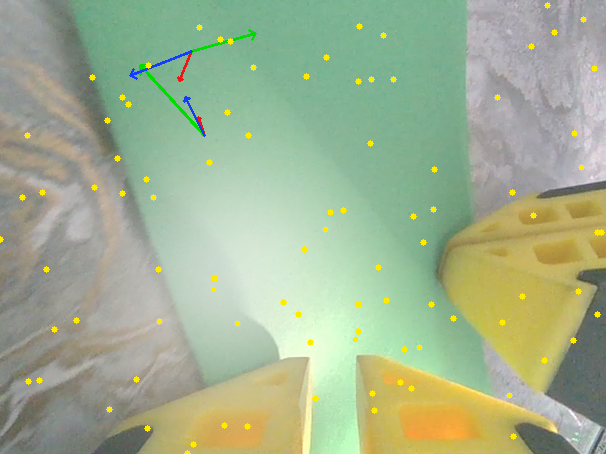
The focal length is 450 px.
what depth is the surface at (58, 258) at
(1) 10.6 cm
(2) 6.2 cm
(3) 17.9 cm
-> 2
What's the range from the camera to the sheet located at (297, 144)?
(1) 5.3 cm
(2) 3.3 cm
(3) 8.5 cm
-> 3
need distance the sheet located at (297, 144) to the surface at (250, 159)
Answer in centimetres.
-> 1.1 cm.
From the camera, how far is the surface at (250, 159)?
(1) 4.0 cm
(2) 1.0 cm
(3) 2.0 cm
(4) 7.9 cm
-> 4
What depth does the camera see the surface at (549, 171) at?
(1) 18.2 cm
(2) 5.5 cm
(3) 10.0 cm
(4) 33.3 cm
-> 1
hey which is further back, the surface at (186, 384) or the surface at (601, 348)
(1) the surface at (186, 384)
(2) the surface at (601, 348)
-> 2
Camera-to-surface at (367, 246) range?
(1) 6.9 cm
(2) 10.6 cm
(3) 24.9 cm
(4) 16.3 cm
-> 2
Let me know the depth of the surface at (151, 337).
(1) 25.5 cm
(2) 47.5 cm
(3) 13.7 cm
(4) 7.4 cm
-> 4
